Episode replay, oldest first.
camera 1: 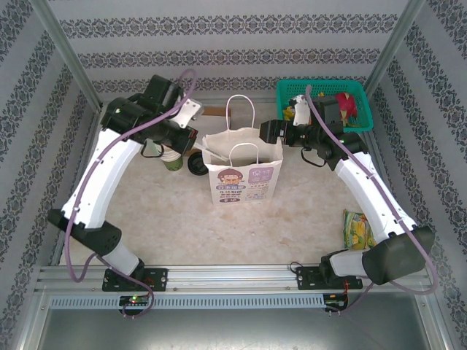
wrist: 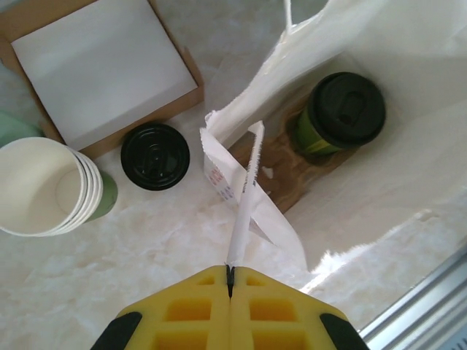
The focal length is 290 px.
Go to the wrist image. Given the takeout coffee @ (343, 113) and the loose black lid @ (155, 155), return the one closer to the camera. takeout coffee
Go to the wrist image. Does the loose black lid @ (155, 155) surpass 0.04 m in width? Yes
